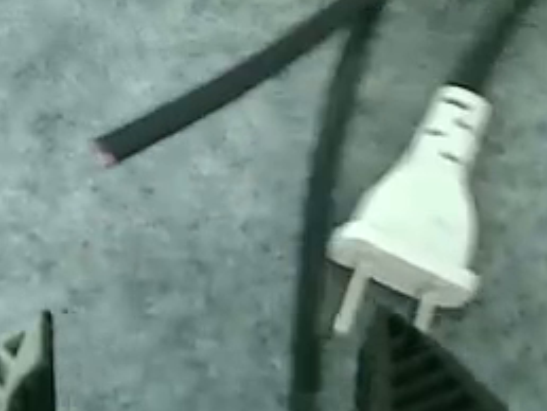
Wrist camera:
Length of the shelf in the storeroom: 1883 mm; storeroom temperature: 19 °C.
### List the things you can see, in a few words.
White plug, dark cables, gripper fingers, grey surface

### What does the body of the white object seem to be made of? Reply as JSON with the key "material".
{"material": "plastic"}

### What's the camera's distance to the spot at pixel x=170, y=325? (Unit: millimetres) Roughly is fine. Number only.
149

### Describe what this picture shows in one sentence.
A white two-prong plug and dark cables, one with a cut-looking end, lie on a mottled grey surface, with parts of a gripper at the bottom edge.

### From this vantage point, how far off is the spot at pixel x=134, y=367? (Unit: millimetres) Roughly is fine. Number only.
149

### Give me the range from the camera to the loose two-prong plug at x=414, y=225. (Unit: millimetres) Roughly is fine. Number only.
147

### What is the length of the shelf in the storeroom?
The shelf in the storeroom is 1883 mm long.

